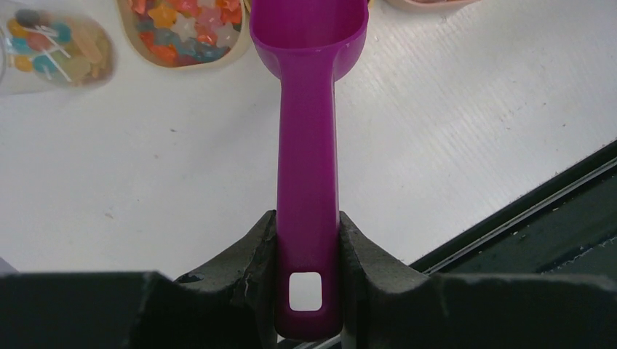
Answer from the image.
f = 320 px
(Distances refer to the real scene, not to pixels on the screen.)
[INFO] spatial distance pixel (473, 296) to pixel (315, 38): 0.157 m
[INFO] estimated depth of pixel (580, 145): 0.295 m
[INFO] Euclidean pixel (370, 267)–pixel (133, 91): 0.318 m
